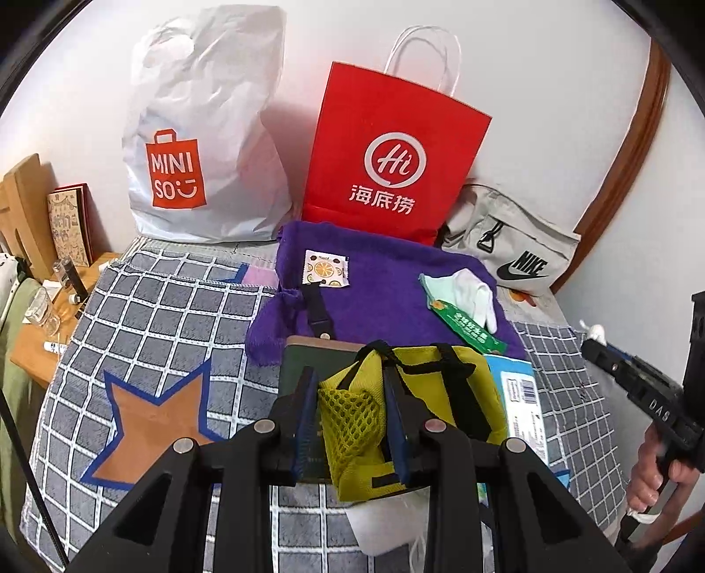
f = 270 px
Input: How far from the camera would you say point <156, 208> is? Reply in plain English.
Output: It's 10.7 inches away.
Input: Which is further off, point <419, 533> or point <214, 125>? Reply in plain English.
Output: Point <214, 125>, it's more distant.
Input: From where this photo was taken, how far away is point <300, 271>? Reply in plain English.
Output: About 13.9 inches from the camera.
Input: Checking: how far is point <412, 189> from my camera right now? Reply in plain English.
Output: About 14.2 inches.
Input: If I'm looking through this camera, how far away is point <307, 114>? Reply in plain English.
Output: 14.1 inches from the camera.
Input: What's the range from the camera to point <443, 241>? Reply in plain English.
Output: The camera is 19.2 inches from point <443, 241>.
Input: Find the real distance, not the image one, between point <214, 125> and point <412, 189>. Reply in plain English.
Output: roughly 10.9 inches
